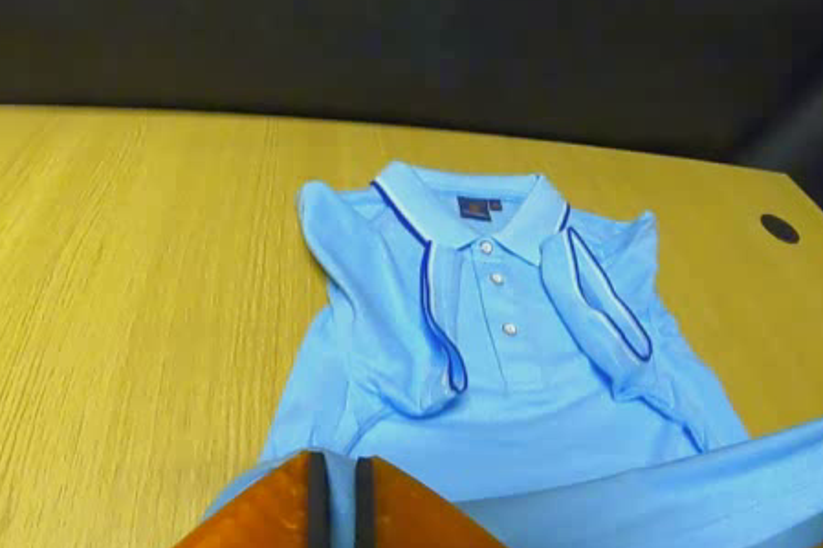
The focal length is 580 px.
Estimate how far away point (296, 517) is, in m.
0.109
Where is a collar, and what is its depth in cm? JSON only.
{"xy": [413, 186], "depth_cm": 45.6}
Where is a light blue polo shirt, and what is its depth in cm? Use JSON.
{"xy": [503, 372], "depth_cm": 32.2}
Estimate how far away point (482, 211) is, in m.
0.452
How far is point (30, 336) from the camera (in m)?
0.304
